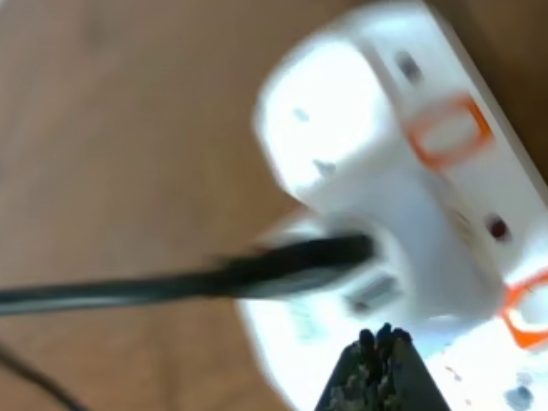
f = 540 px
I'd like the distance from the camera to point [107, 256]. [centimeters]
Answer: approx. 30 cm
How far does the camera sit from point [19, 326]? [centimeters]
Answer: approx. 35 cm
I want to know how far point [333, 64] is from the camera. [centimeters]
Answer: approx. 17 cm
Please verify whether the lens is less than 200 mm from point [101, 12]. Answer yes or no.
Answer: no
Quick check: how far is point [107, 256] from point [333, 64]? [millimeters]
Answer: approx. 178 mm
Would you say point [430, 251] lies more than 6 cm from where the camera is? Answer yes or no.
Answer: yes
